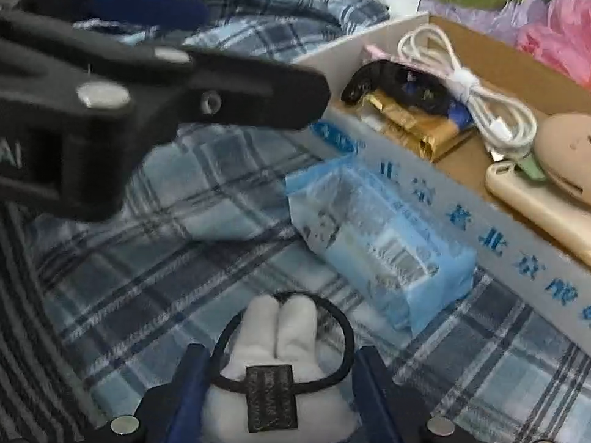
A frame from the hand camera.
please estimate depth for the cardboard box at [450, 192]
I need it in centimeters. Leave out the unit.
13.8

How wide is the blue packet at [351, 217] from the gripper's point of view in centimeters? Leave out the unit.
3.7

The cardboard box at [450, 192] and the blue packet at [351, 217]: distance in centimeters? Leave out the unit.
4.2

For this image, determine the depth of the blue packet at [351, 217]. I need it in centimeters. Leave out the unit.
14.1

